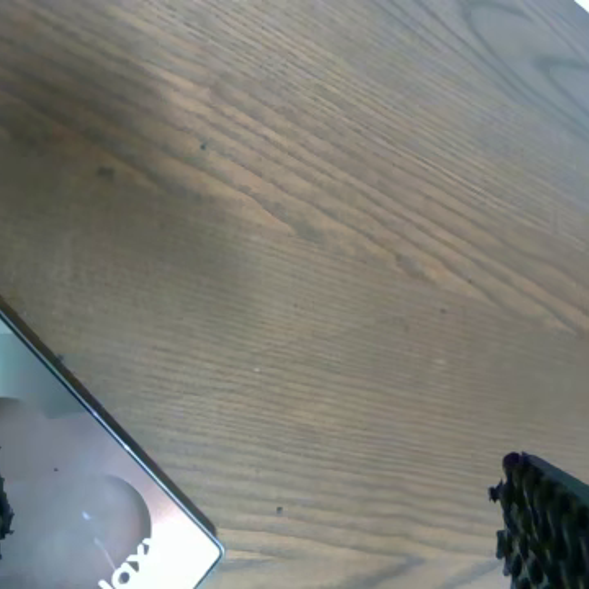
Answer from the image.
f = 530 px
| finger alignment to the phone (cm) | 7.1 to the left, 13.4 down |
| forward reach from fingertips to the phone (cm) | 10.1 |
